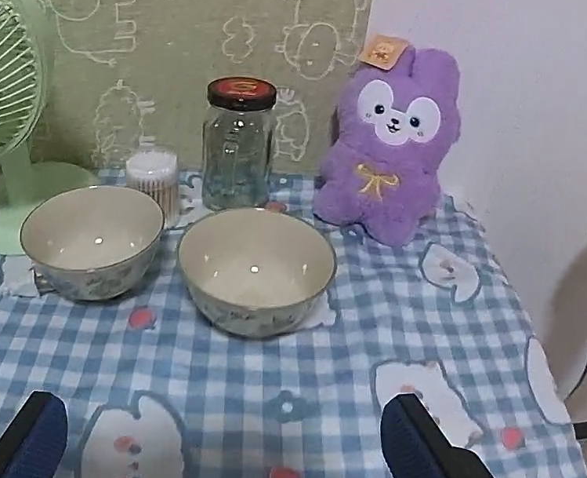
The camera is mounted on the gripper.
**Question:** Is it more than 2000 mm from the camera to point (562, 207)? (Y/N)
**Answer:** N

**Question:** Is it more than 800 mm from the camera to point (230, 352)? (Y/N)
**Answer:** N

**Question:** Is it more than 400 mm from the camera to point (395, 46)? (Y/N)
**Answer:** Y

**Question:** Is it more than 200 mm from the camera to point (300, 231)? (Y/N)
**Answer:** Y

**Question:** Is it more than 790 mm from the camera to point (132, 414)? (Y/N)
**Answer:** N

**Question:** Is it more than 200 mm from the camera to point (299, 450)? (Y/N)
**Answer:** Y

